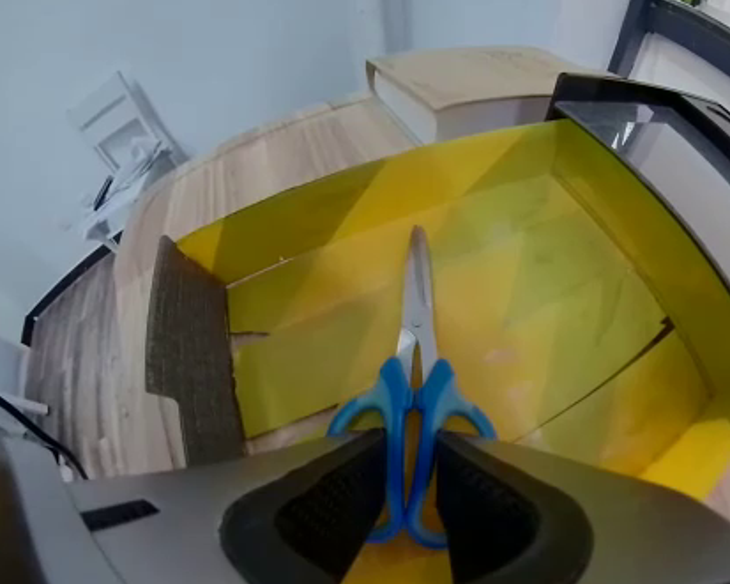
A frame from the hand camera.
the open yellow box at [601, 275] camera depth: 11.9 cm
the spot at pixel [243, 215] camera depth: 13.3 cm
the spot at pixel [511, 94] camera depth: 15.2 cm
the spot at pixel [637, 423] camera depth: 8.1 cm
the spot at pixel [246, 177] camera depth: 23.3 cm
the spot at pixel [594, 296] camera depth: 11.5 cm
